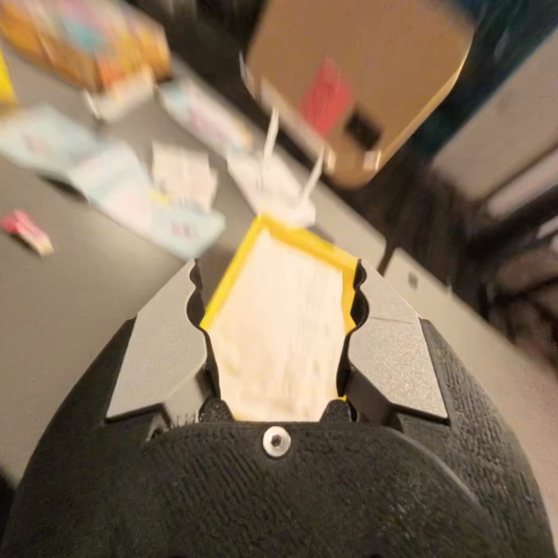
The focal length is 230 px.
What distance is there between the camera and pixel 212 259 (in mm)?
429

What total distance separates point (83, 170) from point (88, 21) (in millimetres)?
404

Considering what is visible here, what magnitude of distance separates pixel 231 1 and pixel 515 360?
14.635 feet

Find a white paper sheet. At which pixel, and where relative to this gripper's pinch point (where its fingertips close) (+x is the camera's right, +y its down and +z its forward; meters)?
(280,317), offset (0.003, 0.069, 0.184)

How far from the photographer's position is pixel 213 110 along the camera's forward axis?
643 millimetres

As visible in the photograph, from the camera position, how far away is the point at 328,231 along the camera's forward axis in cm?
60.2

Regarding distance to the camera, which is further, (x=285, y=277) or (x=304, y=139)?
(x=304, y=139)

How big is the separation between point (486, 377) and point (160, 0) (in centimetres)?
401.2

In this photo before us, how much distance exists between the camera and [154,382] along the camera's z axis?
0.066 m

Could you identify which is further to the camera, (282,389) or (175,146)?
(175,146)

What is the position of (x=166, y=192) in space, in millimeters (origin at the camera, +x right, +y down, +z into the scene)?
(-218, -168, 456)

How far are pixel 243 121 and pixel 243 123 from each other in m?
0.013

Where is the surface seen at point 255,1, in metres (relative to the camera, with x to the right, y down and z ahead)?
(-0.307, -3.680, 3.106)

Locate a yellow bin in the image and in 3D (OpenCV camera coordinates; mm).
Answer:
(229, 271), at (-65, -9, 309)

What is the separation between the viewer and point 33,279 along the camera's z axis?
30.9 centimetres

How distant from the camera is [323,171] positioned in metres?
2.086

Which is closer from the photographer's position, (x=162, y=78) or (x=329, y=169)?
(x=329, y=169)

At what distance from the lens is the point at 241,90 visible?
2184 mm

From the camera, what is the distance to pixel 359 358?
0.239ft
